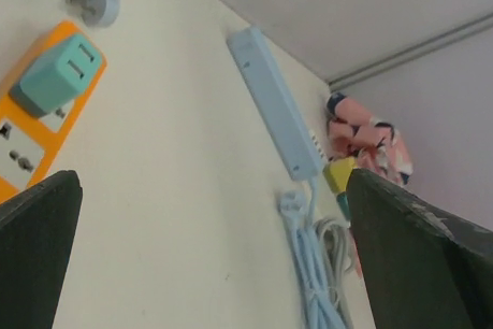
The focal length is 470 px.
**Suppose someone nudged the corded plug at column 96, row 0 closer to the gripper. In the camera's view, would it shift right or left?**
right

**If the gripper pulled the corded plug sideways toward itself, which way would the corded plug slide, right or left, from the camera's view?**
right

